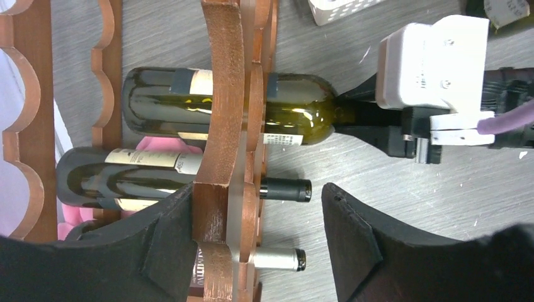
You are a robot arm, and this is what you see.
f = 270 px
Which sideways direction, left or right, would not bring the gripper nearer to the scalloped rail @ (x=24, y=20) as the camera sees it?
=> Right
Which direction, right or left, would a camera pan that heads toward the scalloped rail @ (x=24, y=20)?
=> Left
Suppose the picture is drawn on a screen starting at its top row. Which shows up first, the wine bottle @ (x=167, y=94) or the scalloped rail @ (x=24, y=20)?
=> The scalloped rail
Answer false or true: in the wrist camera view, the gripper is to the right of the wine bottle @ (x=167, y=94).
=> True
If I flick the wine bottle @ (x=167, y=94) sideways toward whichever left-or-right border of the image is closest, does it go left or right?
=> Left
